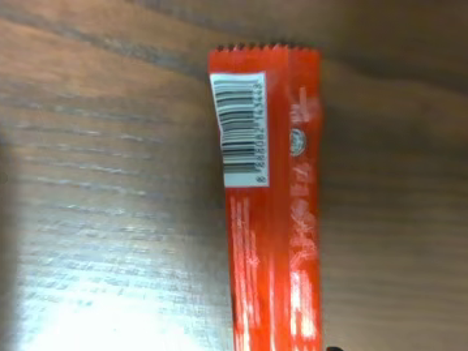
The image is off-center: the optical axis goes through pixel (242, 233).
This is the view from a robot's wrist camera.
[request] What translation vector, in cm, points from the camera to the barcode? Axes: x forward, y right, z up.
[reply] (12.3, -0.1, 4.1)
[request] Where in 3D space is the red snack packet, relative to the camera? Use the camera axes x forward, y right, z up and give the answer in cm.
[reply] (12.3, 0.7, 4.6)
